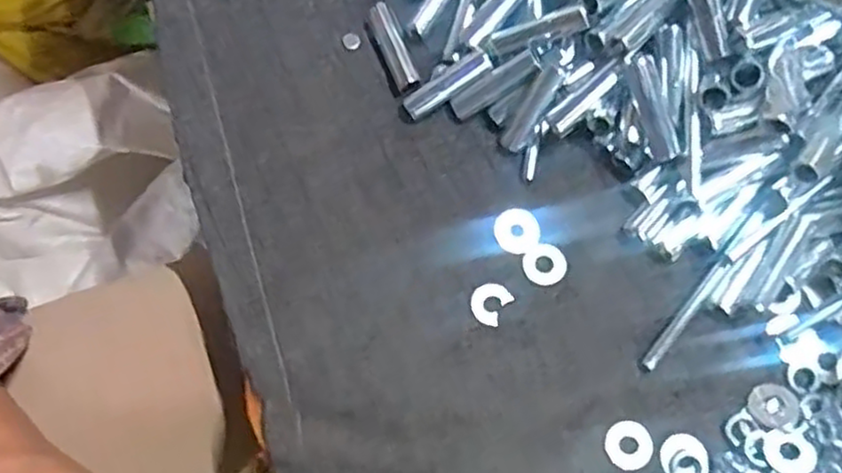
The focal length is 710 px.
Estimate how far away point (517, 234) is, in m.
0.316
